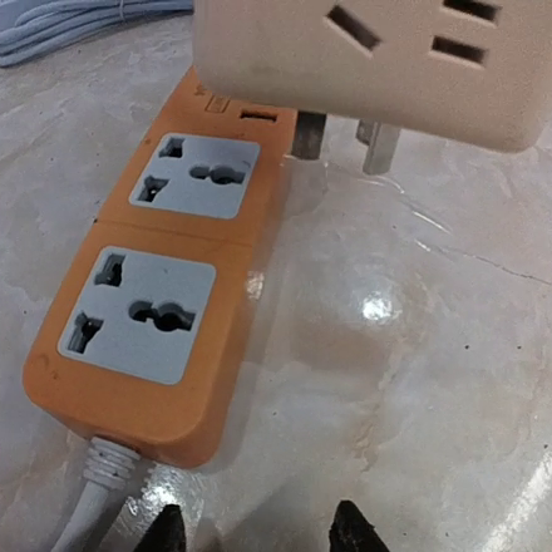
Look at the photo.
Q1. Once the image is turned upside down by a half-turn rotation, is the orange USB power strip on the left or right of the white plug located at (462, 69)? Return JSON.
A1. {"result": "right"}

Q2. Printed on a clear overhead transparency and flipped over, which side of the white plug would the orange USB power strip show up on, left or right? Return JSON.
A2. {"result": "right"}

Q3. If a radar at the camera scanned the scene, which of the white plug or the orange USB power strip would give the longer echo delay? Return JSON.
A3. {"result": "the orange USB power strip"}

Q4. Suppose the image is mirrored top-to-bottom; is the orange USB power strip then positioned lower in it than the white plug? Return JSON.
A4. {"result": "no"}

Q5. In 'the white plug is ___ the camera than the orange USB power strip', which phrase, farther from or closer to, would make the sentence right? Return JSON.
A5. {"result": "closer to"}

